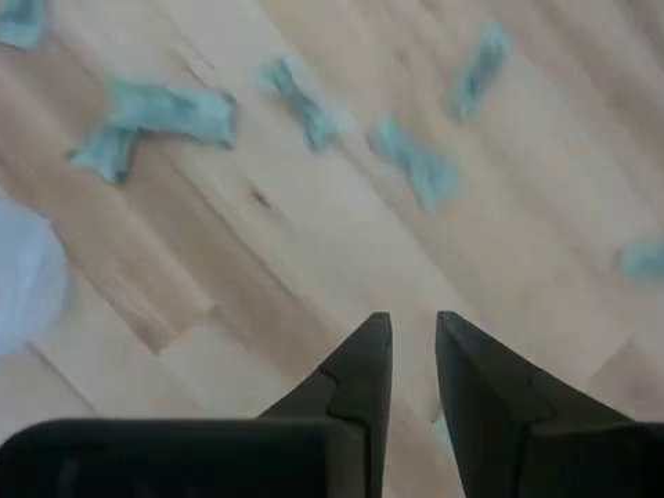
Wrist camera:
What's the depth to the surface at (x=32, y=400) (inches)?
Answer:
approximately 10 in
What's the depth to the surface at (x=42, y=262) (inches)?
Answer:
approximately 9 in
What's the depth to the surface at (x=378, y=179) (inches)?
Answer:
approximately 10 in
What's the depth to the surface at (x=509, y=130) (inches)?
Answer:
approximately 10 in
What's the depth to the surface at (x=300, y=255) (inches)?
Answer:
approximately 10 in
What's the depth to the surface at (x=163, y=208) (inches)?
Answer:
approximately 10 in
